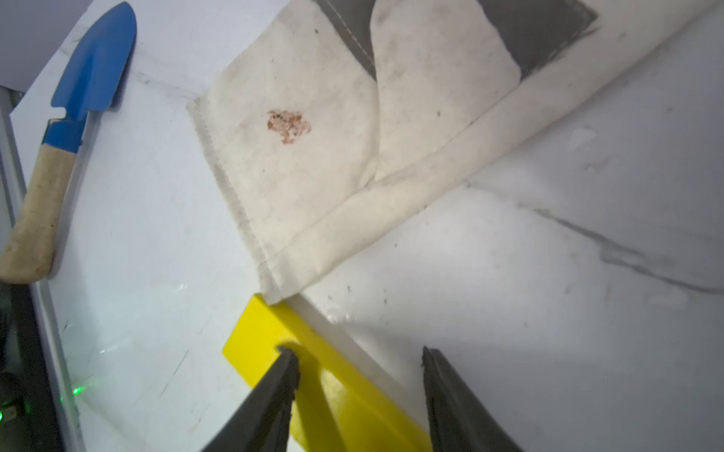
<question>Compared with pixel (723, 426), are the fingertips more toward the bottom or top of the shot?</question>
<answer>Top</answer>
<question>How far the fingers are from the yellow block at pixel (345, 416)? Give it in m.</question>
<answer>0.016 m</answer>
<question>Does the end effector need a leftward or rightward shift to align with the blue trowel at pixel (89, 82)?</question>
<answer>Left</answer>
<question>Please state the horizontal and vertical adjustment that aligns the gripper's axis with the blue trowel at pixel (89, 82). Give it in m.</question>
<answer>Left by 0.207 m, then up by 0.091 m</answer>
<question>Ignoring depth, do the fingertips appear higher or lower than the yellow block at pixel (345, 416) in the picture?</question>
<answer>Higher</answer>
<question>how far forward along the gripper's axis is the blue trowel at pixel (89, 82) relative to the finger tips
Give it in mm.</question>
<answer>153 mm</answer>
